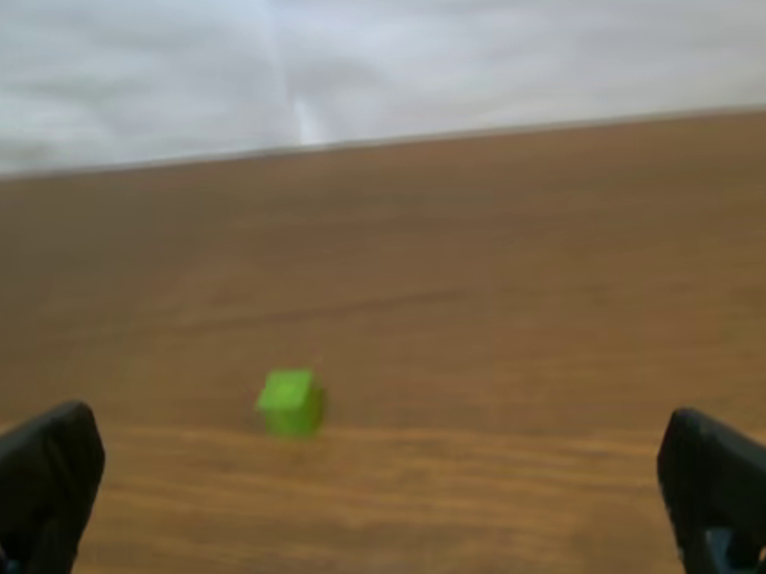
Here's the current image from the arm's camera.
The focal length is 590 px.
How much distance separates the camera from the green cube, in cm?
Approx. 32.5 centimetres
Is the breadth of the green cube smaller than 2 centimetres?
No
